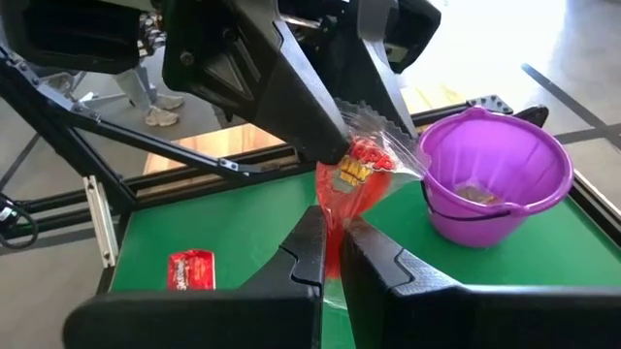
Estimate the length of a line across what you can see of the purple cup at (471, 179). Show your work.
Physical size: about 17.0 cm
Edges: (429, 207), (544, 131)
Size in the image = sqrt((544 - 429)^2 + (207 - 131)^2) = 138 px
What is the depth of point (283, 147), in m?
0.62
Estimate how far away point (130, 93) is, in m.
2.34
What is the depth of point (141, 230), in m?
0.56
